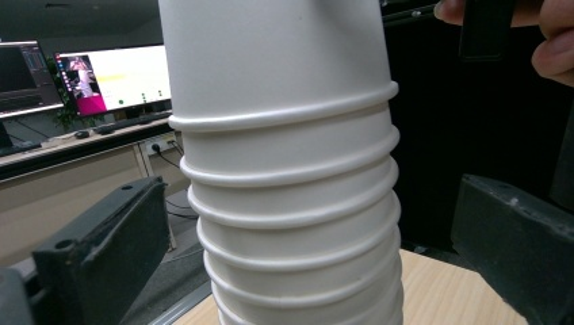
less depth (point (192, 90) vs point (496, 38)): point (192, 90)
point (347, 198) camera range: 92 millimeters
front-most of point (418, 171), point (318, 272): point (318, 272)
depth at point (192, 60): 86 millimeters
